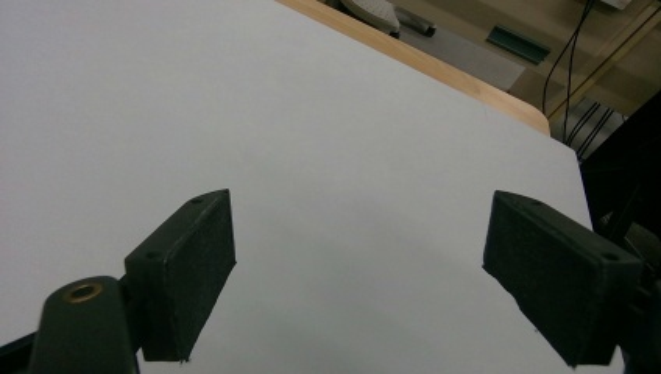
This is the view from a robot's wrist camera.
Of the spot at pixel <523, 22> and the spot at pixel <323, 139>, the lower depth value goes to the spot at pixel <323, 139>.
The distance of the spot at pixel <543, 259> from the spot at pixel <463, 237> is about 142 mm.
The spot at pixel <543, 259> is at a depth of 79 mm.
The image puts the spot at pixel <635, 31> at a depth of 998 mm.
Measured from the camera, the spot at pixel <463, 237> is 216 mm away.
